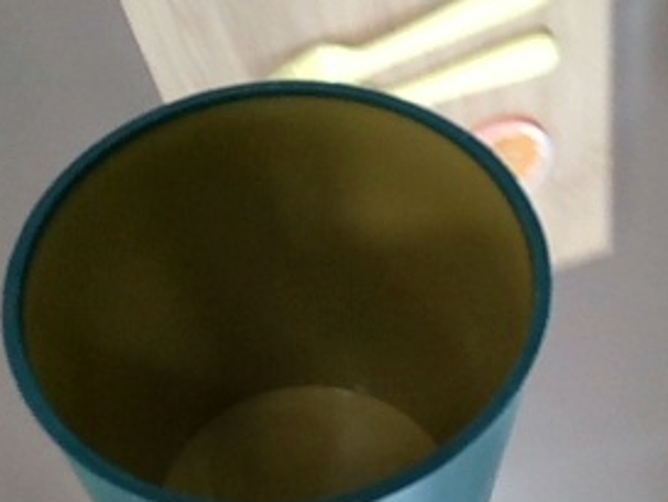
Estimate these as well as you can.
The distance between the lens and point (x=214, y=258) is 0.184 meters.
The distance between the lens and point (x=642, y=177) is 0.625 meters.
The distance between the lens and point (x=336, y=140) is 0.170 meters.
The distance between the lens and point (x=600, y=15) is 0.516 meters.
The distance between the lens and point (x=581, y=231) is 0.634 meters.
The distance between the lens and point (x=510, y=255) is 0.153 meters.
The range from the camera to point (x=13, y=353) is 0.136 meters.
